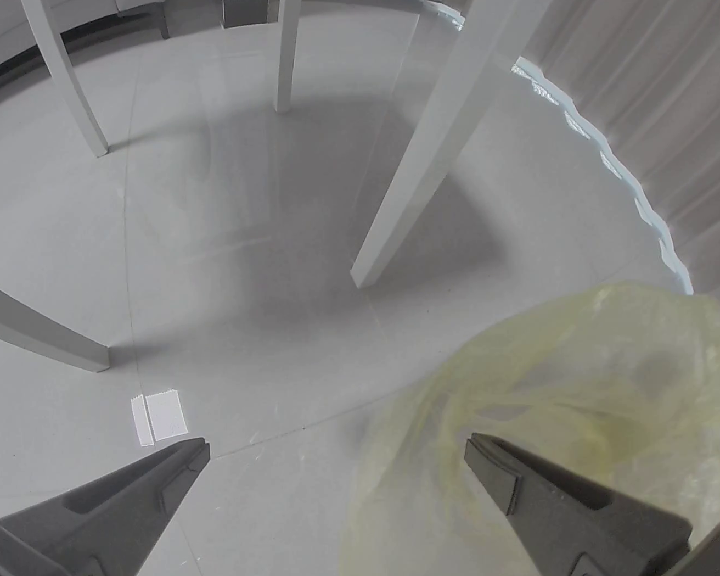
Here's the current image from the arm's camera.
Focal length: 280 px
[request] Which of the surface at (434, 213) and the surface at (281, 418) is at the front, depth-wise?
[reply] The surface at (281, 418)
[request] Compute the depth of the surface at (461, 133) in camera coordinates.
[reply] 6.5 in
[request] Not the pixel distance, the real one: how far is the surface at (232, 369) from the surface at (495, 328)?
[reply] 13.7 in
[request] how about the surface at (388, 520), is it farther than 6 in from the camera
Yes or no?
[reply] Yes
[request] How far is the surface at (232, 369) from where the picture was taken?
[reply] 11.0 in
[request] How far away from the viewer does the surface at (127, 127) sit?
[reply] 15.0 in
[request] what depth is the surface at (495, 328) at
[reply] 15.3 in
